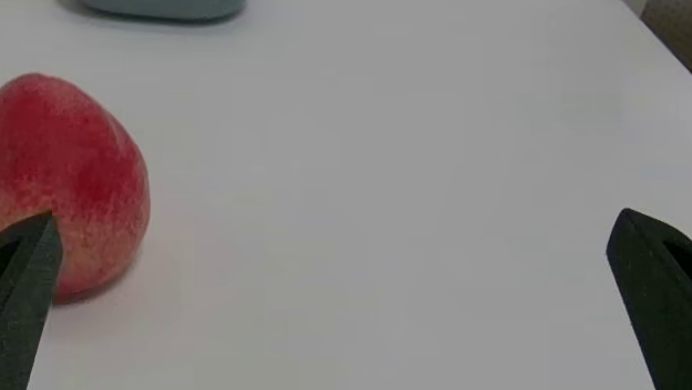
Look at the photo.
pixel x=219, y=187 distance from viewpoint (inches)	13.3
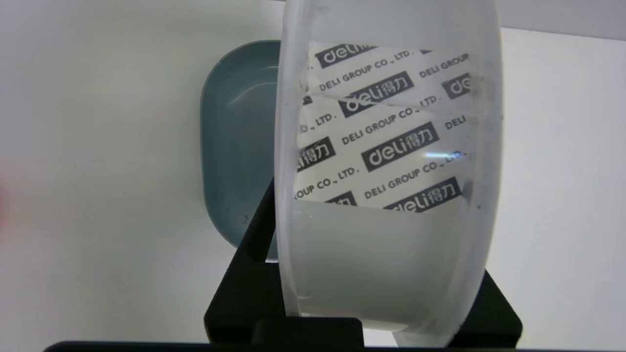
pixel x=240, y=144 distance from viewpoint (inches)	8.3
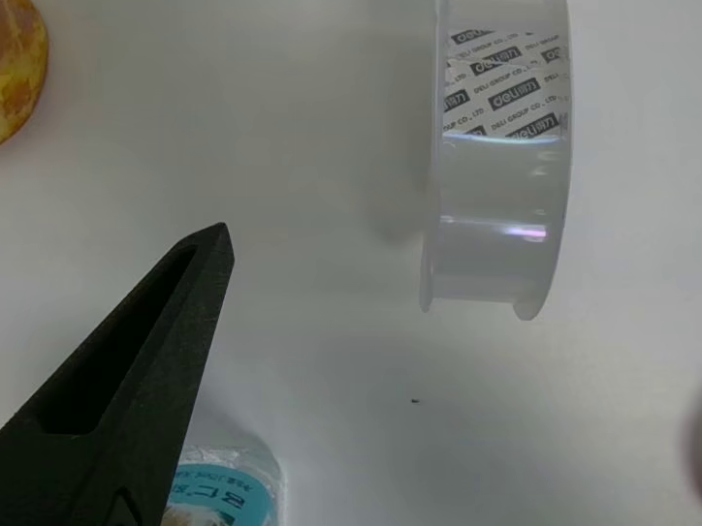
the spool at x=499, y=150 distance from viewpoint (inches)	6.0
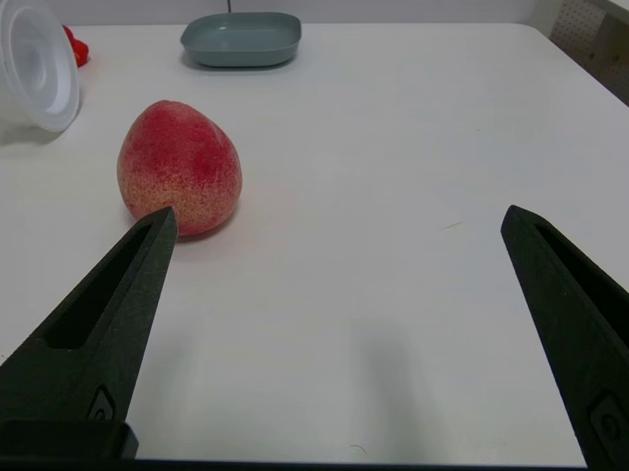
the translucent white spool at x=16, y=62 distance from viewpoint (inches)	12.2
